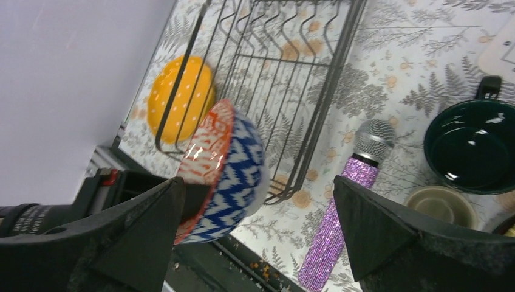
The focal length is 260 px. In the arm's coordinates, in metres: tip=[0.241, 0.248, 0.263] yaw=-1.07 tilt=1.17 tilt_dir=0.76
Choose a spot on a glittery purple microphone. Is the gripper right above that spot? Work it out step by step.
Glittery purple microphone: at (374, 141)
Spot straight below the gripper: (356, 196)
Gap right in the picture ≈ 0.036 m
Gap up in the picture ≈ 0.064 m
Picture right, in the arm's axes = (cos(yaw), sin(yaw)) = (cos(-1.07), sin(-1.07)) = (0.480, -0.877)
Picture up, in the arm's axes = (-sin(yaw), cos(yaw)) = (0.877, 0.480)
Move = gap right · picture right + gap up · picture up = 0.036 · (0.480, -0.877) + 0.064 · (0.877, 0.480) = (0.073, -0.001) m
New position = tip + move = (0.241, 0.248) + (0.073, -0.001) = (0.314, 0.247) m
Length of the move = √(0.073² + (-0.001)²) = 0.073 m
Lined up (within 0.02 m)? 0.073 ≥ 0.02, so no
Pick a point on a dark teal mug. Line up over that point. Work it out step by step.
Dark teal mug: at (469, 139)
Spot straight below the gripper: (356, 196)
Gap right in the picture ≈ 0.135 m
Gap up in the picture ≈ 0.063 m
Picture right, in the arm's axes = (cos(yaw), sin(yaw)) = (cos(-1.07), sin(-1.07)) = (0.480, -0.877)
Picture up, in the arm's axes = (-sin(yaw), cos(yaw)) = (0.877, 0.480)
Move = gap right · picture right + gap up · picture up = 0.135 · (0.480, -0.877) + 0.063 · (0.877, 0.480) = (0.120, -0.088) m
New position = tip + move = (0.241, 0.248) + (0.120, -0.088) = (0.361, 0.160) m
Length of the move = √(0.120² + (-0.088)²) = 0.149 m
Already lined up (within 0.02 m)? 0.149 ≥ 0.02, so no
